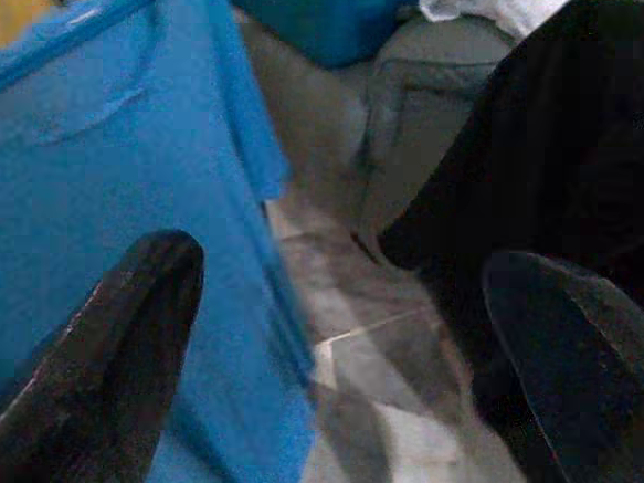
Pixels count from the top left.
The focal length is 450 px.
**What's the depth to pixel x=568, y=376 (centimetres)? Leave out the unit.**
7.5

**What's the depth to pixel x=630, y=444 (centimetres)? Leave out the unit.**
6.4

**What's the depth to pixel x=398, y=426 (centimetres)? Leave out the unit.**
80.9

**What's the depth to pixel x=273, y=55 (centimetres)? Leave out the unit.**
92.7

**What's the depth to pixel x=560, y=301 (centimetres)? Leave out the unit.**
7.6

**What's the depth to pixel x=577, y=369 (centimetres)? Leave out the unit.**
7.3

